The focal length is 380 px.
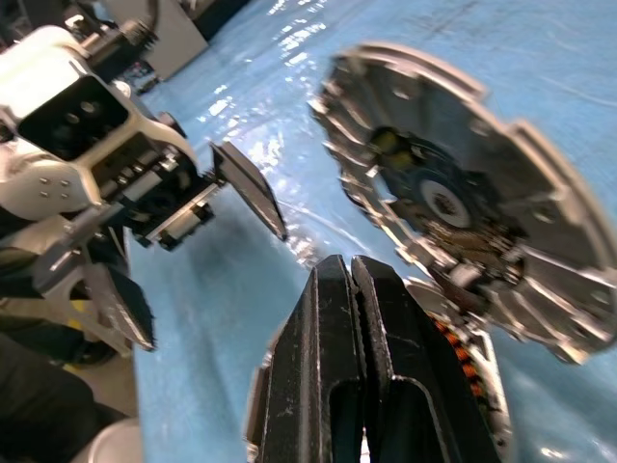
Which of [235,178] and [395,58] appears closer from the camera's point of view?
[395,58]

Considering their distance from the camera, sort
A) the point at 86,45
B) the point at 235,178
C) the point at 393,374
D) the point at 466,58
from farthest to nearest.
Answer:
the point at 466,58
the point at 235,178
the point at 86,45
the point at 393,374

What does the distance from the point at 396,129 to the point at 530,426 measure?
0.107m

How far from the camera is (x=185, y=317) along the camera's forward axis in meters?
0.241

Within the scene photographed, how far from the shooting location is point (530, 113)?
0.209m

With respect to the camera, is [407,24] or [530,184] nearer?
[530,184]

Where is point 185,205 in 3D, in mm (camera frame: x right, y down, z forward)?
(-69, -16, 222)

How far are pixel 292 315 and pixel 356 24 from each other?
418mm

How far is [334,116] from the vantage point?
4.27 inches

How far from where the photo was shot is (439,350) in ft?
0.213

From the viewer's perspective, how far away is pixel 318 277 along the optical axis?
0.080m

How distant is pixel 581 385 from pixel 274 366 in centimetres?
11.6

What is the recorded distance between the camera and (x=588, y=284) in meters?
0.073

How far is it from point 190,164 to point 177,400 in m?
0.128

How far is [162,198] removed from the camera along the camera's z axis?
0.215 m

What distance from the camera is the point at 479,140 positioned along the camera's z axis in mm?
69

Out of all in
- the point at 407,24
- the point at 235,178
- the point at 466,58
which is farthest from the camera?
the point at 407,24

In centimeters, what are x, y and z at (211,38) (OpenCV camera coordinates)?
(-17.0, -35.8, 69.4)

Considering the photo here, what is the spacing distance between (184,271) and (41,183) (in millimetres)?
104

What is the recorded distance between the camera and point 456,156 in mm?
79

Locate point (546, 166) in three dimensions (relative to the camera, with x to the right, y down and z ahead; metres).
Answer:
(0.040, -0.011, 0.062)

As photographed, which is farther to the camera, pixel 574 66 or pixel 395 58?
pixel 574 66

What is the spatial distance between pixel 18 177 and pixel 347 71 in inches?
7.90
